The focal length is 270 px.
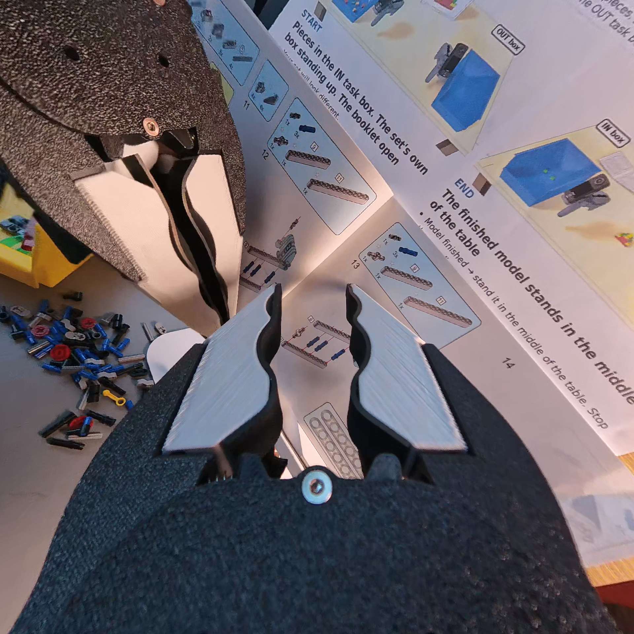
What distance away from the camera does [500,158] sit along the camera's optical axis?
11.9 cm

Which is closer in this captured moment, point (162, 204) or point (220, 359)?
point (220, 359)

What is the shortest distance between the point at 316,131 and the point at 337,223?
0.047 metres

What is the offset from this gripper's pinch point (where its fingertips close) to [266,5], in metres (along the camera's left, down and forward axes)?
(0.030, -0.172, 0.006)

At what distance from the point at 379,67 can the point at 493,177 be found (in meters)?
0.082

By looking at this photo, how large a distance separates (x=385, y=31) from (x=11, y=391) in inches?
14.83

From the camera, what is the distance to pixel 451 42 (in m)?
0.123

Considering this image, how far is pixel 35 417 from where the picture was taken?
9.05 inches

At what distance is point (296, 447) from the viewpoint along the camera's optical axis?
0.162 meters

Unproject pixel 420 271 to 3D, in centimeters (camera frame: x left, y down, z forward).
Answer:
(-5.2, -2.3, 13.4)

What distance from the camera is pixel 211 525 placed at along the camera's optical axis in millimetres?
47

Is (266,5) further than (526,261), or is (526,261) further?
(266,5)

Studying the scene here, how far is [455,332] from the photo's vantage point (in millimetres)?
129

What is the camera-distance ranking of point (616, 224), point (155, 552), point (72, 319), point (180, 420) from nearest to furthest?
point (155, 552) → point (180, 420) → point (616, 224) → point (72, 319)

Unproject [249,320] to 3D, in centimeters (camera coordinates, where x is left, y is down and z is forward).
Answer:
(2.7, 0.2, 10.6)

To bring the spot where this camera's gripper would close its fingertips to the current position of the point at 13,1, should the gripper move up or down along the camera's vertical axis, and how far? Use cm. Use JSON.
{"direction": "up", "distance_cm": 6.9}

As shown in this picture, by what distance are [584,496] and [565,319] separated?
75mm

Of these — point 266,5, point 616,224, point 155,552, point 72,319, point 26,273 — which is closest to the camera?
point 155,552

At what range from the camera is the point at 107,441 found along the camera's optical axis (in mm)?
64

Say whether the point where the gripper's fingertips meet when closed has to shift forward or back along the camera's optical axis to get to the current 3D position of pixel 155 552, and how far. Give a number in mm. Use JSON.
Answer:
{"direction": "back", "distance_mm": 109}

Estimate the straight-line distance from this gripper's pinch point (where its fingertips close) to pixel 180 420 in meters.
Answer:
0.100

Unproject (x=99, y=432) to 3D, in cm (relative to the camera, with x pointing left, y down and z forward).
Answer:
(19.8, 10.6, 24.3)

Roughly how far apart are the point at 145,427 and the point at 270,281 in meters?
0.107

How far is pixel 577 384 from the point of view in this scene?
114 mm

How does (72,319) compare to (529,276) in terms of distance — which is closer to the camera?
(529,276)

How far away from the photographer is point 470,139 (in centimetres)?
12.3
